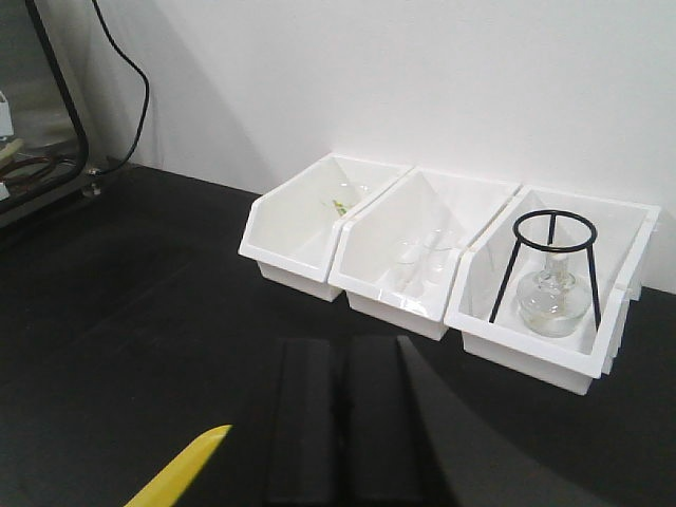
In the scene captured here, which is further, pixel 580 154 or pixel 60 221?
pixel 60 221

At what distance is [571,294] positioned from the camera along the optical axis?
0.583 m

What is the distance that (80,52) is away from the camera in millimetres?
1129

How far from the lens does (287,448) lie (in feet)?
0.250

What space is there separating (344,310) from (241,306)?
0.147 metres

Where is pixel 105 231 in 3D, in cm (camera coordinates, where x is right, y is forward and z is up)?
(-42.9, 96.5, 0.9)

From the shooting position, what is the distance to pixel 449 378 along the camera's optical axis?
568 mm

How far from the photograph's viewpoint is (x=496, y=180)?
27.93 inches

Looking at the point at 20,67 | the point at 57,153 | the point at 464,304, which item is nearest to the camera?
the point at 464,304

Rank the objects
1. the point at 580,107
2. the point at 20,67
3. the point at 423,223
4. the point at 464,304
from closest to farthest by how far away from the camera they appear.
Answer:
the point at 464,304 → the point at 580,107 → the point at 423,223 → the point at 20,67

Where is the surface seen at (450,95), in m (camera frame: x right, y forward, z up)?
(0.147, 0.688, 0.185)

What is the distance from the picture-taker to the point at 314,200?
0.818m

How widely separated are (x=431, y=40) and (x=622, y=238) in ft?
1.089

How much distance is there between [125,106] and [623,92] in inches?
37.99

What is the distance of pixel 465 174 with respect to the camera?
735 mm

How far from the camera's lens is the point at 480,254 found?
0.572m

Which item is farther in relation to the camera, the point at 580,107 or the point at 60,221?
the point at 60,221

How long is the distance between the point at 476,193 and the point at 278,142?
372 millimetres

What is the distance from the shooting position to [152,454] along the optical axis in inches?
20.97

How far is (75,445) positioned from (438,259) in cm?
49.8

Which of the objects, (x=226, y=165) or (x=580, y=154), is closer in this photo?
(x=580, y=154)

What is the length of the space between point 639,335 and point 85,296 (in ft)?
2.454

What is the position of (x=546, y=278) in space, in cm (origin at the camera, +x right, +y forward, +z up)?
(23.3, 58.8, -4.7)
